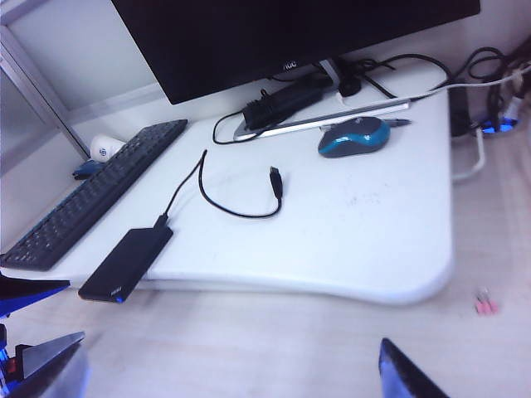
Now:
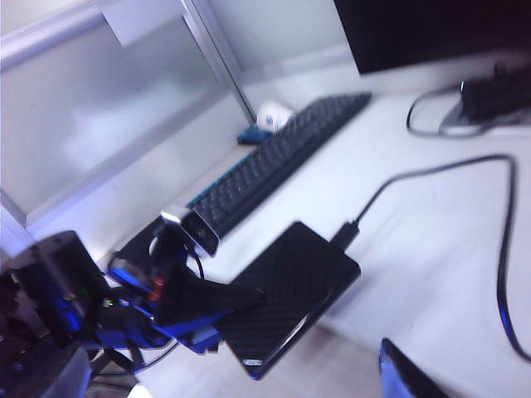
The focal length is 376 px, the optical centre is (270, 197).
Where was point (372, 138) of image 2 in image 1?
[189, 152]
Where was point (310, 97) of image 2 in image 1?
[138, 128]
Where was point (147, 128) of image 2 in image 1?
out of view
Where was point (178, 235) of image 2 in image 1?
moved
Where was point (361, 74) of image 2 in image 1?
[172, 104]
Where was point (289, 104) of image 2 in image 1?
[120, 137]
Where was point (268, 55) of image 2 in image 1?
[93, 95]
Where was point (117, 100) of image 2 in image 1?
out of view
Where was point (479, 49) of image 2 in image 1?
[246, 80]
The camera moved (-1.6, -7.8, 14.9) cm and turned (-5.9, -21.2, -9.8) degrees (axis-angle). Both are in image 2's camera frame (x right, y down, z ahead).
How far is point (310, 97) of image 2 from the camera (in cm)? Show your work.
In image 1: (138, 128)
Lens distortion: small
Corrected for the turn = (138, 128) rotated by (5.9, 21.2, 9.8) degrees = (297, 82)
Disparity in y = 82 - 97 = -15 px
Pixels from centre = 82 - 197 = -115 px
Depth = (focal length * move down - pixels from centre * move ahead) / disparity = (376 * (-7.8) - (-115) * 14.9) / (-15) = (-2932.8 - (-1713.5)) / (-15) = -1219.3 / (-15) = 81.3 cm
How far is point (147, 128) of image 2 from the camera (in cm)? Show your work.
In image 1: out of view, so can't triangulate
Depth: about 86.6 cm
